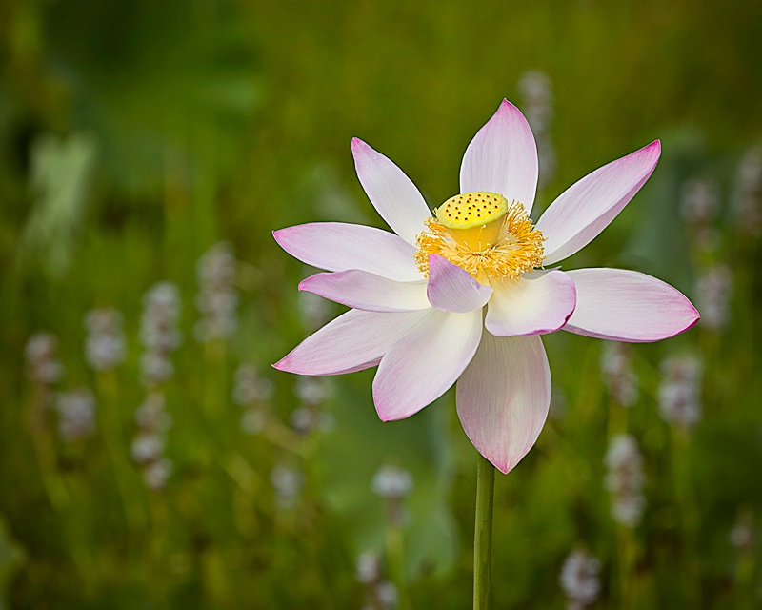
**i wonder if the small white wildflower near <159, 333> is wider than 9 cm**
Nope

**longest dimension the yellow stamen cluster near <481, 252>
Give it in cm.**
~6.6 cm

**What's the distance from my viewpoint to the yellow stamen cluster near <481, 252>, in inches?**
~30.7 in

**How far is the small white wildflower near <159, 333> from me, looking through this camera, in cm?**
~133.1 cm

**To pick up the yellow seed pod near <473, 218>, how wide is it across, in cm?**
~3.4 cm

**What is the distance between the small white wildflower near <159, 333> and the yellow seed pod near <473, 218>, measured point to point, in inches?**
~25.1 in

